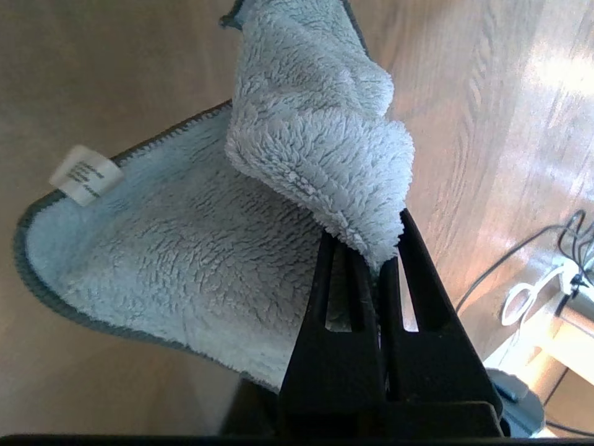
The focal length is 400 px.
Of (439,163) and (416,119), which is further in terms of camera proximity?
(439,163)

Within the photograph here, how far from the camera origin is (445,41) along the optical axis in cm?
38.3

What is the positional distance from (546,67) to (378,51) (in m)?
0.325

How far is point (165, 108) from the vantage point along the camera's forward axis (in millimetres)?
266

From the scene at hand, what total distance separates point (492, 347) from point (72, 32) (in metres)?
1.066

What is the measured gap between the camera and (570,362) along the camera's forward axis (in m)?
1.285

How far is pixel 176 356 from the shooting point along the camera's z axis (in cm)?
37.6

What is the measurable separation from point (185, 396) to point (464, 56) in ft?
1.486

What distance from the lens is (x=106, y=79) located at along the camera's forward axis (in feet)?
0.786

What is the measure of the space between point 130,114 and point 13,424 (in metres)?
0.243

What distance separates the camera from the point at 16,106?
22.2 cm

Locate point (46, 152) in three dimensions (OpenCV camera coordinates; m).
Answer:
(-0.141, -0.040, 0.239)

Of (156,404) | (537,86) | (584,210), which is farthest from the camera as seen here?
(584,210)

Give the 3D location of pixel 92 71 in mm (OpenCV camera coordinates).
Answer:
(-113, -84, 234)

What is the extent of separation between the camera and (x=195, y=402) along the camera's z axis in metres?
0.423

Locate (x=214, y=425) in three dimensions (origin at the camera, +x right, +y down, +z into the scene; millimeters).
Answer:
(-92, 228, 457)

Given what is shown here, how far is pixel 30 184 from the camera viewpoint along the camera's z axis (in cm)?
24.2

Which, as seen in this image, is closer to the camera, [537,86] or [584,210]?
[537,86]

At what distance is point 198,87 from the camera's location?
0.272 metres

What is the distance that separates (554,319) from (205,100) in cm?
135.2

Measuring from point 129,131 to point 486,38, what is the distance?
374 millimetres

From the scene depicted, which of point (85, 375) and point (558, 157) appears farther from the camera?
point (558, 157)

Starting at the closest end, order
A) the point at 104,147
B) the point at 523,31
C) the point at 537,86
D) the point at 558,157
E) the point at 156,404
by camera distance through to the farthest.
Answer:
1. the point at 104,147
2. the point at 156,404
3. the point at 523,31
4. the point at 537,86
5. the point at 558,157
